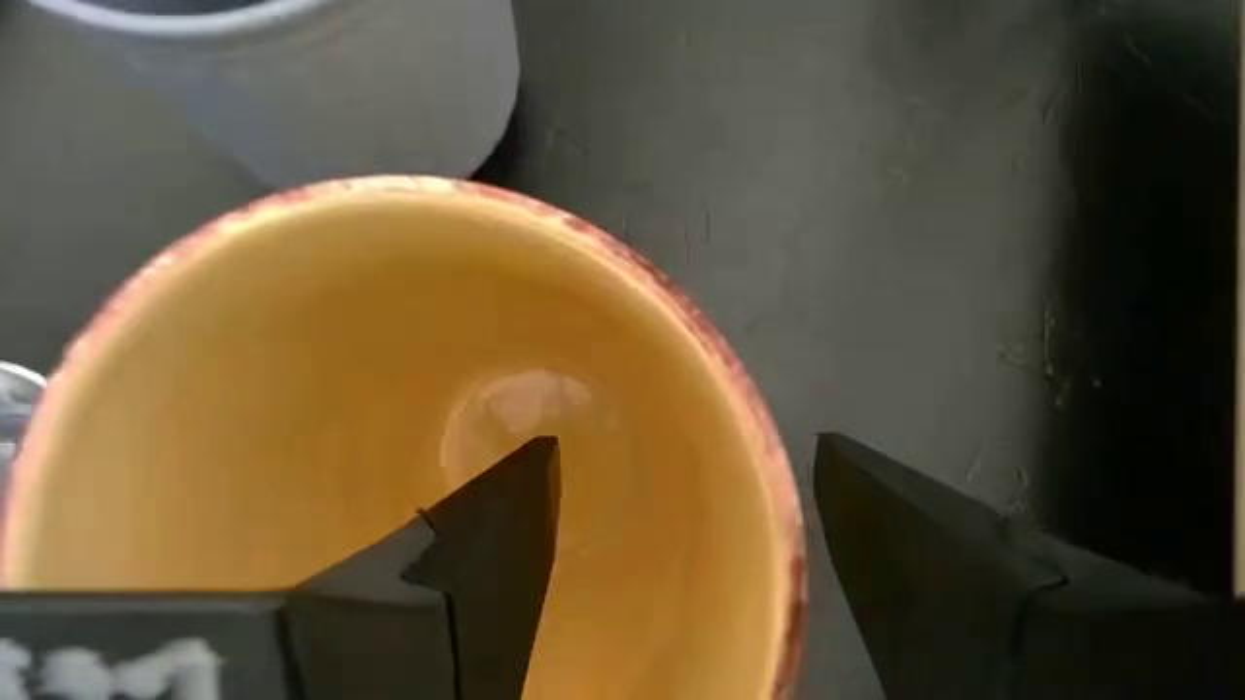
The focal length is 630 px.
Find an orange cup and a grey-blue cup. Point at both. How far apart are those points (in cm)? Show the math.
Orange cup: at (434, 370), depth ≈ 13.3 cm
Grey-blue cup: at (339, 88), depth ≈ 11.9 cm
Gap across the image ≈ 5.6 cm
Depth gap = 13.3 − 11.9 = 1.4 cm
Straight-line distance = √(gap across the image² + depth gap²) = √(5.6² + 1.4²) = 5.8 cm
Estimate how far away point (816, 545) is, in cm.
17.6
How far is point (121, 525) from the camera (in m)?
0.079
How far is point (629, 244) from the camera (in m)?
0.193
